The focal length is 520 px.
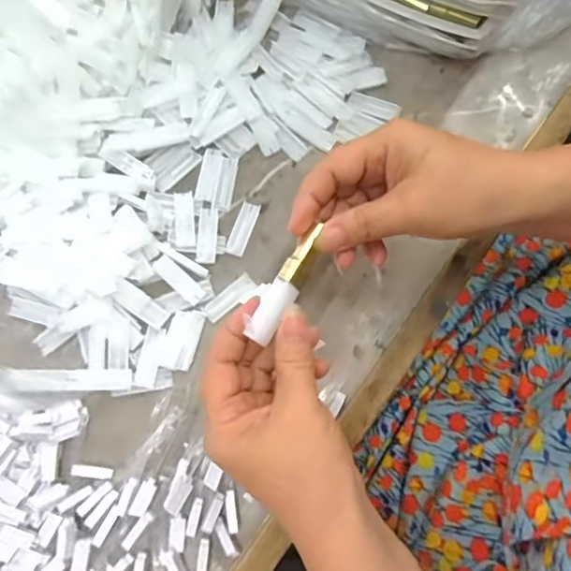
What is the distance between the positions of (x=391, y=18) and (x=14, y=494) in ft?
1.40

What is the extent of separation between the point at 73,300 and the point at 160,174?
0.12 metres

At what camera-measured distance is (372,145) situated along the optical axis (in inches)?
10.92

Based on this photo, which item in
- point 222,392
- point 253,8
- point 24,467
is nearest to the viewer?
point 222,392

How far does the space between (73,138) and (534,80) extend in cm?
35.6

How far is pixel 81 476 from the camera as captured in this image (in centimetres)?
34.6

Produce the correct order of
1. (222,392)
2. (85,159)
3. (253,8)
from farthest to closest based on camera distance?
1. (253,8)
2. (85,159)
3. (222,392)

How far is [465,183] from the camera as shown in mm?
267

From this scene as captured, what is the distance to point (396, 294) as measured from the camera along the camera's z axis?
1.246 ft

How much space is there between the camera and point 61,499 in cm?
34.6

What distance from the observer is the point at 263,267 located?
386 millimetres

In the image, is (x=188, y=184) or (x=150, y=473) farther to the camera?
(x=188, y=184)

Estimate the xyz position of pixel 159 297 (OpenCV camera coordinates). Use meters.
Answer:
(-0.091, 0.008, 0.379)

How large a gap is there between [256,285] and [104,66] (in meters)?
0.19

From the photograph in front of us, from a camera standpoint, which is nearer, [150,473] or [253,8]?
[150,473]

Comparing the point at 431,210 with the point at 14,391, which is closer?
the point at 431,210

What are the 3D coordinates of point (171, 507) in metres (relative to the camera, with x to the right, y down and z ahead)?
(-0.073, 0.143, 0.337)

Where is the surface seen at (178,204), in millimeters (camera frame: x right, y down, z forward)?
(-80, -60, 392)

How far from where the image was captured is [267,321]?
27.8cm

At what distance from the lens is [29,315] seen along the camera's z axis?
37.3 centimetres

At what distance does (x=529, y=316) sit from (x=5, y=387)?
388 mm

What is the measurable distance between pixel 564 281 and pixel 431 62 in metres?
0.20

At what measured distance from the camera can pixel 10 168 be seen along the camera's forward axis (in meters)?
0.37
